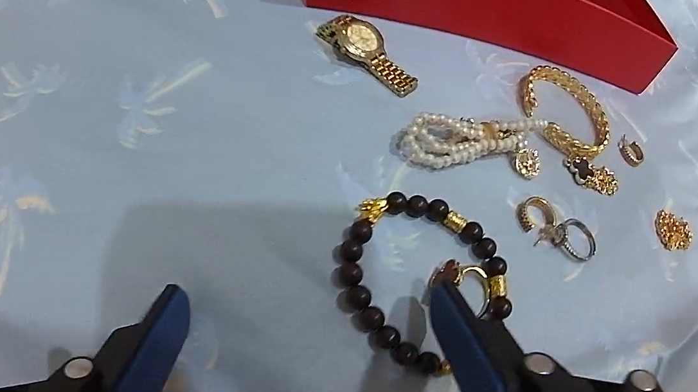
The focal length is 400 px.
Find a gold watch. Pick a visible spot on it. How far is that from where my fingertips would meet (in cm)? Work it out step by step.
Where the fingertips would meet: pixel (306, 283), depth ≈ 13.1 cm
Gold watch: pixel (358, 40), depth ≈ 17.4 cm
Ahead = object depth - fingertip depth = 17.4 - 13.1 = 4.3 cm
Right of the fingertips ≈ 2.4 cm
Down from the fingertips ≈ -9.9 cm
Distance = √(ahead² + right² + down²) = √(4.3² + 2.4² + (-9.9)²) = 11.1 cm
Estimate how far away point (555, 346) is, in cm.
11.7
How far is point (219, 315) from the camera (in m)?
0.118
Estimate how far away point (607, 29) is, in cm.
16.8
